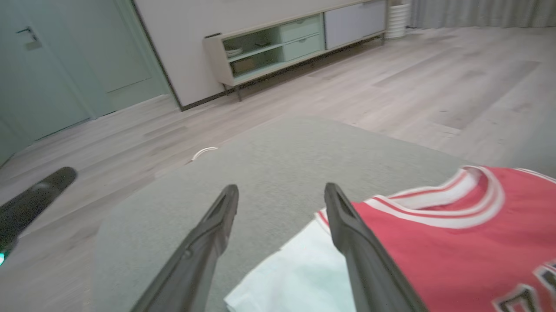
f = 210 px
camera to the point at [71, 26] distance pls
about 6.4 feet
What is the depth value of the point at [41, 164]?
about 5.8 feet
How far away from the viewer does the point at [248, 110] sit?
about 5.5 feet
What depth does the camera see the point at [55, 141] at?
about 7.3 feet
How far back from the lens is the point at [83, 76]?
about 7.2 feet
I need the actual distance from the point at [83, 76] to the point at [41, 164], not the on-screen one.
about 3.4 feet
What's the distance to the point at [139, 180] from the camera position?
about 3.9 feet
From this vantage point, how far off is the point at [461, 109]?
about 3.5 feet
